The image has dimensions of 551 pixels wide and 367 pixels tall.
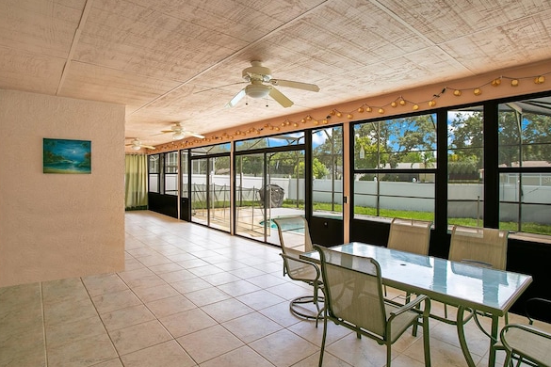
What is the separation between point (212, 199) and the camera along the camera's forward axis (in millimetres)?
8377

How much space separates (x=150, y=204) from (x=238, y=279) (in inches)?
362

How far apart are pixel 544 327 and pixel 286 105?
333 centimetres

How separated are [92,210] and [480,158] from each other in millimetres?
5174

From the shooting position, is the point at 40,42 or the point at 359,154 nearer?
the point at 40,42

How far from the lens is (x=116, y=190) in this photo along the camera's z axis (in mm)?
4556

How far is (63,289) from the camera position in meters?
3.84

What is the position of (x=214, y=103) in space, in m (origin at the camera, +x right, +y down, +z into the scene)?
(-0.92, -1.22, 4.51)

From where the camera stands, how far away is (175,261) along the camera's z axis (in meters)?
5.14

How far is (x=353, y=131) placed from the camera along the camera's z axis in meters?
4.66

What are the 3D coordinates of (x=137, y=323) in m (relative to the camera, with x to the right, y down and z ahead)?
(-1.35, 1.37, 2.96)

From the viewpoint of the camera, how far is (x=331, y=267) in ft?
6.96

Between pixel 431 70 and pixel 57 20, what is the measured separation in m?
3.35

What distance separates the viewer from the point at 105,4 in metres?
1.90

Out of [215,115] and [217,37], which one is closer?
[217,37]

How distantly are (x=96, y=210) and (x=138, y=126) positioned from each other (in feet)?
9.17

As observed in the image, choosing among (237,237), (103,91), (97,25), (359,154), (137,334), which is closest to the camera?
(97,25)

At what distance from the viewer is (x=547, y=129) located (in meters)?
3.07

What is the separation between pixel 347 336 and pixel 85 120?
4.40m

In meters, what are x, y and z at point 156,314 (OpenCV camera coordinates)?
(-1.24, 1.37, 3.15)

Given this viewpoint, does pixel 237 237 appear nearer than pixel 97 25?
No

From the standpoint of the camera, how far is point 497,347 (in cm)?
208

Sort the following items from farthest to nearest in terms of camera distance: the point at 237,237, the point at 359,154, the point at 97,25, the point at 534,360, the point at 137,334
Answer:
the point at 237,237, the point at 359,154, the point at 137,334, the point at 97,25, the point at 534,360
